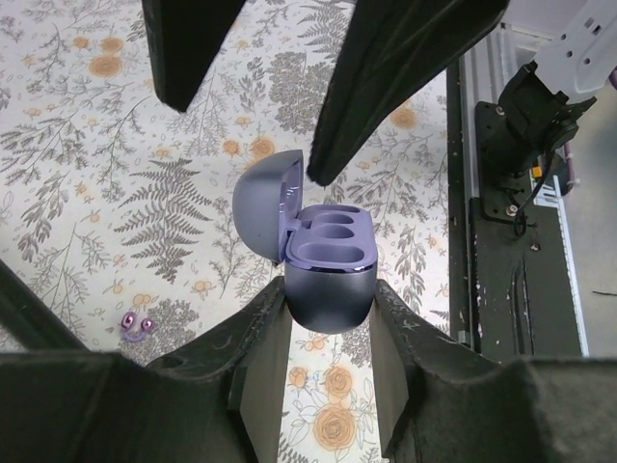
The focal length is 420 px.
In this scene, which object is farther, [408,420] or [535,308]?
[535,308]

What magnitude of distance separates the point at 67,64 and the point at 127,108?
0.364 feet

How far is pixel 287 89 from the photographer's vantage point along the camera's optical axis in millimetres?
578

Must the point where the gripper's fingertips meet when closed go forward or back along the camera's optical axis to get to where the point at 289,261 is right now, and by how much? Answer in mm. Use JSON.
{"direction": "back", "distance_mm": 34}

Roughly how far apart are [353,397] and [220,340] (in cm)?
34.6

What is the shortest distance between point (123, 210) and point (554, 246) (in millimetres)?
512

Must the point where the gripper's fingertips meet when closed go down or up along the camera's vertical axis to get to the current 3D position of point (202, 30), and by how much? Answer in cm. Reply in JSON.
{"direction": "up", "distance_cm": 8.5}

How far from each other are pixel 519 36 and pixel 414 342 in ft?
2.568

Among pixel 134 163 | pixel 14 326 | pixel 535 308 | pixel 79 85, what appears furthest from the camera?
pixel 79 85

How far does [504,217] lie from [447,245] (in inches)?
3.45

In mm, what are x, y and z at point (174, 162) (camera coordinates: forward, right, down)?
(504, -157, -82)

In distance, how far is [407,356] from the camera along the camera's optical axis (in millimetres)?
79

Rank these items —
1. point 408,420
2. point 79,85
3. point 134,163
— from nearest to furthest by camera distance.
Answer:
point 408,420, point 134,163, point 79,85

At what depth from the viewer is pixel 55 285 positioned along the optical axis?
42.2 cm

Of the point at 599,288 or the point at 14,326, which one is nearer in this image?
the point at 14,326

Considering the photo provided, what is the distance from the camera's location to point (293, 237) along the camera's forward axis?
121mm

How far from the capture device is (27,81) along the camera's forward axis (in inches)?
21.19

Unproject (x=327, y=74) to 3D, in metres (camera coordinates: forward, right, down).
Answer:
(0.599, 0.028, -0.226)

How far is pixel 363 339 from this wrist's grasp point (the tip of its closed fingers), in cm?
29.6

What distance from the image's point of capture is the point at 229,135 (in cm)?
53.0

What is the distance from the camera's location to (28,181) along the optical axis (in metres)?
0.473

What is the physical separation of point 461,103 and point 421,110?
0.227 ft

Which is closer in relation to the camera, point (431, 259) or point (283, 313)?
point (283, 313)

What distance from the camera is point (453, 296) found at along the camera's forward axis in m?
0.459

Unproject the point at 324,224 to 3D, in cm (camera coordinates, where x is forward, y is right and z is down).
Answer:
(12.8, 0.5, -0.2)

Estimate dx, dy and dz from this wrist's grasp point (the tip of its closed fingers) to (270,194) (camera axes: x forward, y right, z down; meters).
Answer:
(-0.033, -0.018, -0.031)

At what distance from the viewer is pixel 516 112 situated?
456mm
